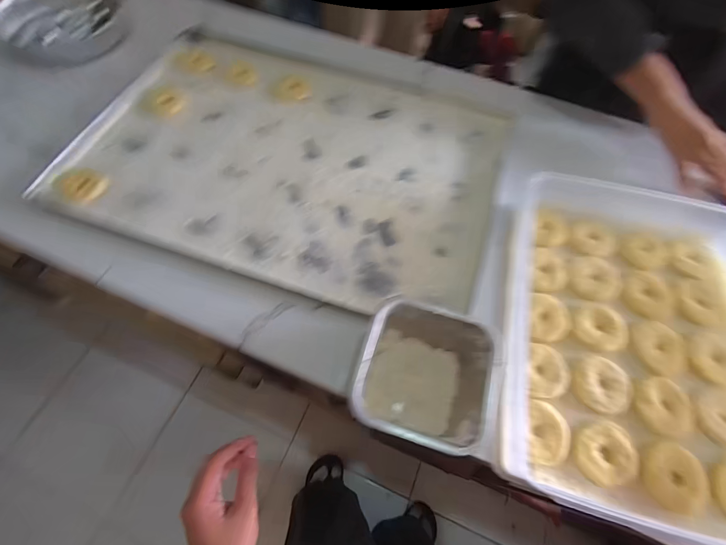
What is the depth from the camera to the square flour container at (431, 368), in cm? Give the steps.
Edges: (356, 364), (494, 411)
Real size parallel to the image plane ≈ 14.6 cm
Size in pixels = √((494 − 356)² + (411 − 364)²) = 146 px
Focal length ≈ 330 px
Depth = focal length × real size ÷ size in pixels = 330 × 14.6 ÷ 146 = 33.0 cm
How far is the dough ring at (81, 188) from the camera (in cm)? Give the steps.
Edges: (53, 185), (108, 185)
Real size parallel to the image plane ≈ 7.6 cm
Size in pixels = 108 − 53 = 55 px
Depth = focal length × real size ÷ size in pixels = 330 × 7.6 ÷ 55 = 45.6 cm
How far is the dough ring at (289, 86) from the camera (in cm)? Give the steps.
Edges: (273, 88), (311, 89)
Real size parallel to the image plane ≈ 6.6 cm
Size in pixels = √((311 − 273)² + (89 − 88)²) = 38 px
Depth = focal length × real size ÷ size in pixels = 330 × 6.6 ÷ 38 = 57.3 cm
